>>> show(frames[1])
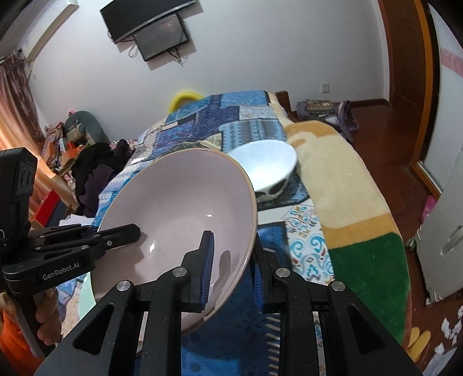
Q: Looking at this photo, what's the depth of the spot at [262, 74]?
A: I'd say 131.6 centimetres.
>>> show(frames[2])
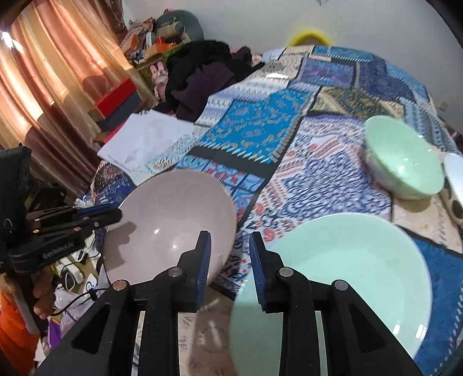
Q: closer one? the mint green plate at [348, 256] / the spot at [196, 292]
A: I'd say the spot at [196, 292].
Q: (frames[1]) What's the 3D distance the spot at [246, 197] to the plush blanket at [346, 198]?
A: Best guess: 18.0 centimetres.
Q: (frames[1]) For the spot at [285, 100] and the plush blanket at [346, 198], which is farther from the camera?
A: I'd go with the spot at [285, 100].
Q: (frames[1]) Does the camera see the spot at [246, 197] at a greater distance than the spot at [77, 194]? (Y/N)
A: N
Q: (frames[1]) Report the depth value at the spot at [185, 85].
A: Its depth is about 133.7 centimetres.
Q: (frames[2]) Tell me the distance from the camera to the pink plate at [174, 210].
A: 20.8 centimetres.
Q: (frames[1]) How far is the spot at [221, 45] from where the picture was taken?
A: Close to 112.7 centimetres.
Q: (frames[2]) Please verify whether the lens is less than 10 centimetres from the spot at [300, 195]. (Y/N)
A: N
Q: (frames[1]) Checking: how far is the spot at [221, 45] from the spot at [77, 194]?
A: They're about 141.5 centimetres apart.
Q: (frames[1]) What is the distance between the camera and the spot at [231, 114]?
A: The depth is 61.2 centimetres.
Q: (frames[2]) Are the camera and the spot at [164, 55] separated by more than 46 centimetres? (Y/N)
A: Y
